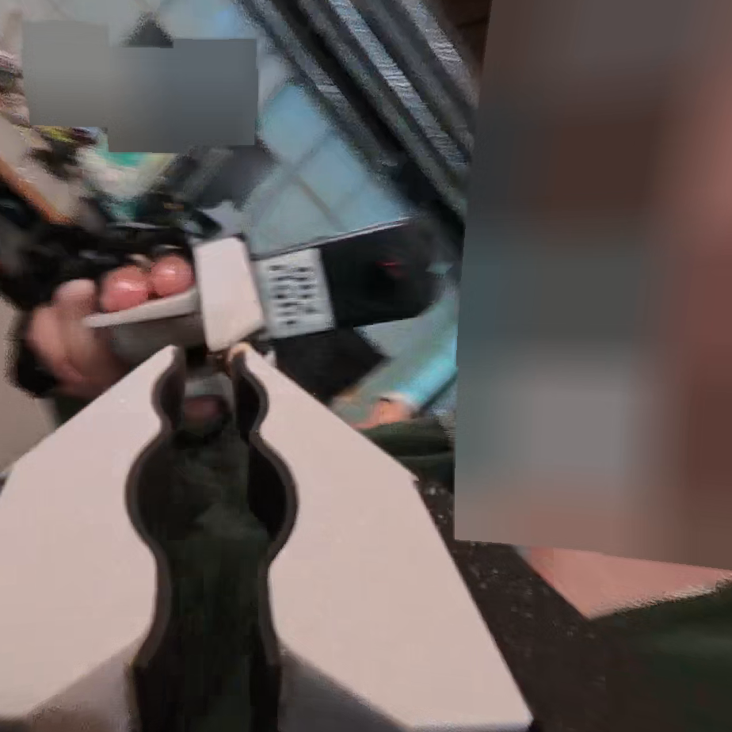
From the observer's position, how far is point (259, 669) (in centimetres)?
27.6

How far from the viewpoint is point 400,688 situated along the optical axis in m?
0.07

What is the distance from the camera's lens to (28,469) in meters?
0.09

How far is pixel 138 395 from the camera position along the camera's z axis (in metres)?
0.11

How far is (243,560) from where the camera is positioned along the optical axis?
30.6 centimetres

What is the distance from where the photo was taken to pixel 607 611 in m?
0.26

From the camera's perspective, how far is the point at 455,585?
0.08 meters

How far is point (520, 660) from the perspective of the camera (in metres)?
0.07
